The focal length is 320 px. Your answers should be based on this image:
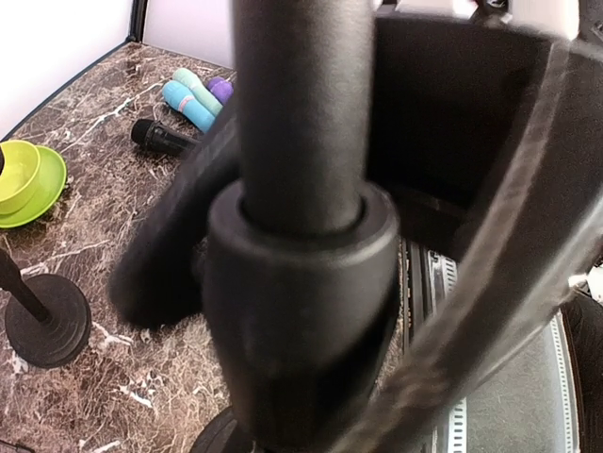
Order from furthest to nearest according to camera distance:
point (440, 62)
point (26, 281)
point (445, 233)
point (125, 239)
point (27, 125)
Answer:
point (27, 125) > point (125, 239) > point (26, 281) > point (445, 233) > point (440, 62)

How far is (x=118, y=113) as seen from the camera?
1.620ft

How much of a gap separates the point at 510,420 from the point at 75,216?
73.8cm

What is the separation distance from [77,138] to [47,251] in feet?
0.70

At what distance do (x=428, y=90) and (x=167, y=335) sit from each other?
0.35 m

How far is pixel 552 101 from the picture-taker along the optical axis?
0.03 m

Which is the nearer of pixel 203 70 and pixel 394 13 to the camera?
pixel 394 13

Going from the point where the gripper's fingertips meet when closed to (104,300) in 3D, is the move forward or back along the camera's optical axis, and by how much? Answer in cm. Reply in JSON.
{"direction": "forward", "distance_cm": 23.1}

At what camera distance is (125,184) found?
0.42 m

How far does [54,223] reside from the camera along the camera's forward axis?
34.6cm

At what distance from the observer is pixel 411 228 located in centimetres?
9.0

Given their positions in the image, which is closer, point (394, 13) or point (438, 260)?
point (394, 13)

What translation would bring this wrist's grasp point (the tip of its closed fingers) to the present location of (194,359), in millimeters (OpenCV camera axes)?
(-111, 90, 233)

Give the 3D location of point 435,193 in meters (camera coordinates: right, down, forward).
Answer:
(0.038, -0.009, 0.080)

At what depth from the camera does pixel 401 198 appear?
8.7 cm

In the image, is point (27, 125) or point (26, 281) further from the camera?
point (27, 125)

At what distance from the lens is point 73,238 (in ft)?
1.14

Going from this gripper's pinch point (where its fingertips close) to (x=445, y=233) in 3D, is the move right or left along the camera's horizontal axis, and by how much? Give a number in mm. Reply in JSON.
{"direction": "right", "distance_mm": 39}

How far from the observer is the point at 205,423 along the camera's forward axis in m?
0.29

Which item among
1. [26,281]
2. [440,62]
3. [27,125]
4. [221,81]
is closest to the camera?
[440,62]

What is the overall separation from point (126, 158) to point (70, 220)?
5.40 inches

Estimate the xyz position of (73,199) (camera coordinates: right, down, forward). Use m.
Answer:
(-0.304, -0.039, 0.376)

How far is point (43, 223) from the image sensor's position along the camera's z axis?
0.34m

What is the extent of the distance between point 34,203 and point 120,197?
128 mm

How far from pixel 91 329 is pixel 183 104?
1.303 feet

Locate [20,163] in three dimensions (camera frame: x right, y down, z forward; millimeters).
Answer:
(-389, -91, 339)

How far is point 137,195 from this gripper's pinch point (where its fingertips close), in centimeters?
40.6
